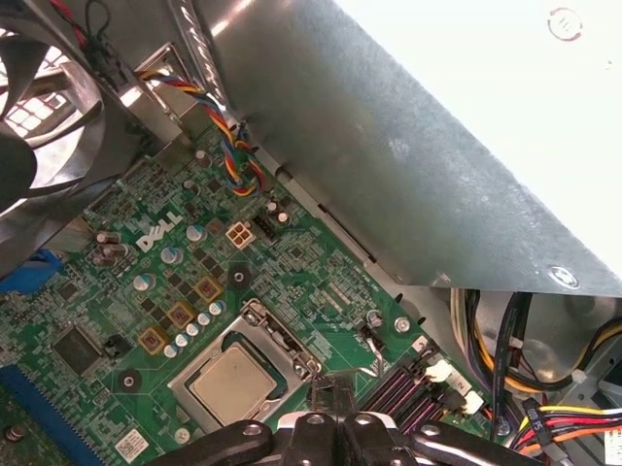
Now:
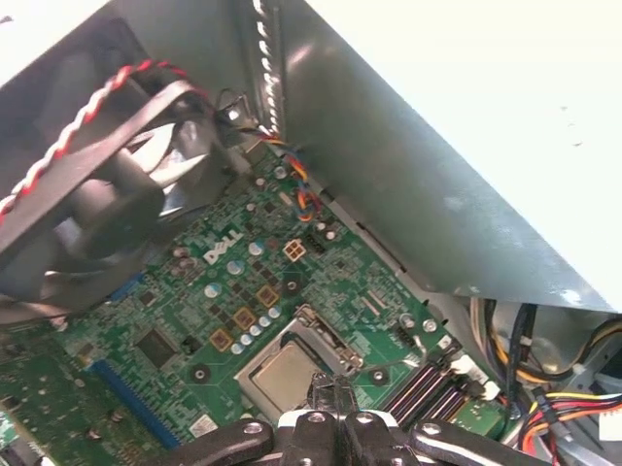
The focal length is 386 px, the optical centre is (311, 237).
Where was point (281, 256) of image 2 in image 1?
[227, 243]
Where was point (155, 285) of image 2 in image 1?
[79, 277]
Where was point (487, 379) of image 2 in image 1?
[469, 388]
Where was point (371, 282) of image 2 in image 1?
[333, 274]
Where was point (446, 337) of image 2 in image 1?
[422, 338]
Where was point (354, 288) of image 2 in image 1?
[312, 281]
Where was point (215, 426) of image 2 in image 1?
[147, 443]
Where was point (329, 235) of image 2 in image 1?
[281, 217]
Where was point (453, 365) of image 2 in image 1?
[428, 371]
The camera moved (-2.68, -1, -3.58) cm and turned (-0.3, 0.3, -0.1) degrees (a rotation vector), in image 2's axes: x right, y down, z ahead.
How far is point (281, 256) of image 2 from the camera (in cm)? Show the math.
In image 1: (227, 243)
Lens distortion: small
With the camera's turn undone = (227, 243) rotated by (0.3, -0.3, 0.1) degrees = (225, 241)
Disparity in x = 225 - 281 = -56 px
Pixels from centre = 225 - 311 = -86 px
Depth = (focal length * move right - pixels from centre * move ahead) / disparity = (386 * (-2.68) - (-86) * (-3.58)) / (-56) = (-1034.48 - 307.88) / (-56) = -1342.36 / (-56) = 24.0 cm
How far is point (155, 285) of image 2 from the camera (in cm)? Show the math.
In image 1: (79, 277)
Lens distortion: small
With the camera's turn undone = (79, 277) rotated by (0.3, -0.3, 0.1) degrees = (76, 275)
Disparity in x = 76 - 155 = -79 px
Pixels from centre = 76 - 311 = -235 px
Depth = (focal length * move right - pixels from centre * move ahead) / disparity = (386 * (-2.68) - (-235) * (-3.58)) / (-79) = (-1034.48 - 841.3) / (-79) = -1875.78 / (-79) = 23.7 cm
